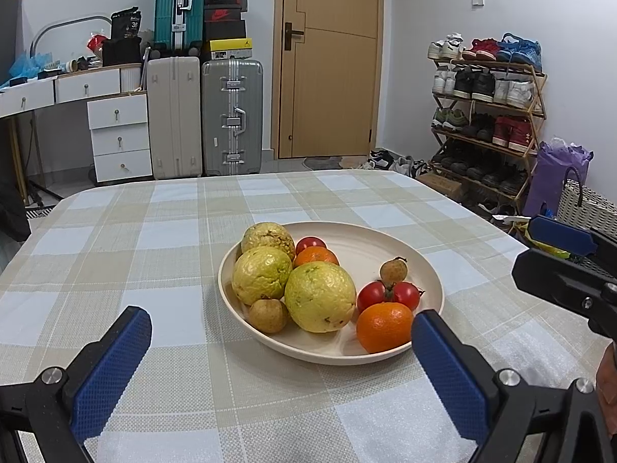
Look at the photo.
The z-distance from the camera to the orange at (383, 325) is 19.8 centimeters.
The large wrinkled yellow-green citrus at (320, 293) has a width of 5.1 centimeters.
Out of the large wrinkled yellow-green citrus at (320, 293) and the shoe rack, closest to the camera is the large wrinkled yellow-green citrus.
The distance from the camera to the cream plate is 34.5 centimeters.
